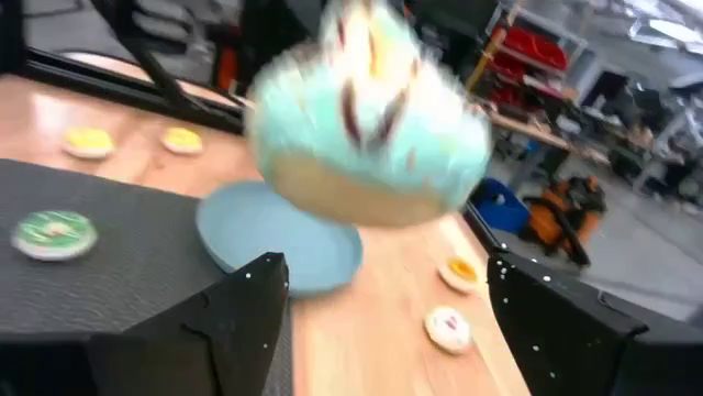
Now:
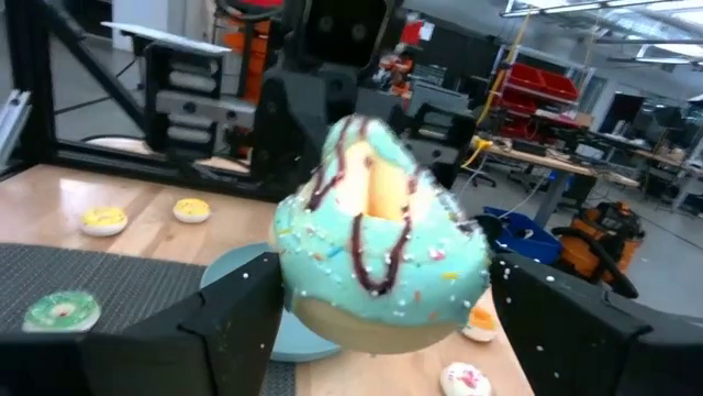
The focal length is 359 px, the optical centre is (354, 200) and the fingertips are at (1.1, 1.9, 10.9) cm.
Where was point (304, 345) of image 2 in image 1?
[300, 284]
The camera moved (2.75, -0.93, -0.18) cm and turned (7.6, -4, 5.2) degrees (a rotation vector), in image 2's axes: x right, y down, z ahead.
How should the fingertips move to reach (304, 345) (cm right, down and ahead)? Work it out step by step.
Same point in image 1: (300, 284)
Lens distortion: small
Corrected for the turn = (300, 284) rotated by (-7.6, 4, -5.2) degrees = (334, 339)
Shift in x = 334 - 304 = 30 px
Pixels from centre = 334 - 354 = -20 px
Depth = (focal length * move right - pixels from centre * move ahead) / shift = (359 * 2.75 - (-20) * (-0.18)) / 30 = (987.25 - 3.6) / 30 = 983.65 / 30 = 32.8 cm
Right of the camera = (x - centre x) * depth / focal length = (304 - 354) * 32.8 / 359 = -4.6 cm
Down from the camera = (y - centre y) * depth / focal length = (345 - 200) * 32.8 / 359 = 13.2 cm
From the fingertips = (right, down, depth) - fingertips = (-4.6, 13.2, 32.8) - (1.1, 1.9, 10.9) = (-5.7, 11.3, 21.9) cm
Between the fingers? no
